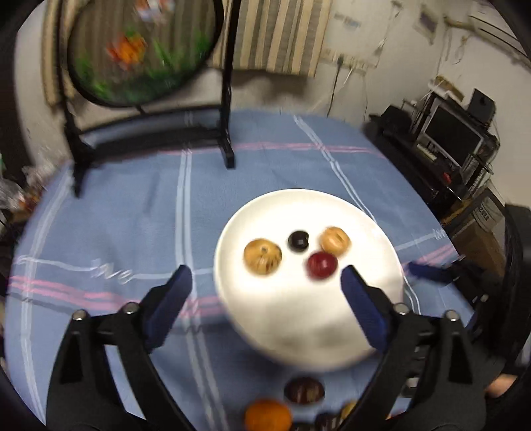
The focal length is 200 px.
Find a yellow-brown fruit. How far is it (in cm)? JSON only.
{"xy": [263, 256], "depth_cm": 22.6}
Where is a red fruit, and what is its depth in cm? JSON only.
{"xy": [322, 264], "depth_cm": 22.8}
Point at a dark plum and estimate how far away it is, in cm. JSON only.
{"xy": [298, 241], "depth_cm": 26.2}
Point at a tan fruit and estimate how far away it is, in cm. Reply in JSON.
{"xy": [335, 240], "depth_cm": 26.0}
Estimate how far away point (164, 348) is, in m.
0.166
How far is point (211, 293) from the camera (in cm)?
22.0
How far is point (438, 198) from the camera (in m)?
0.740
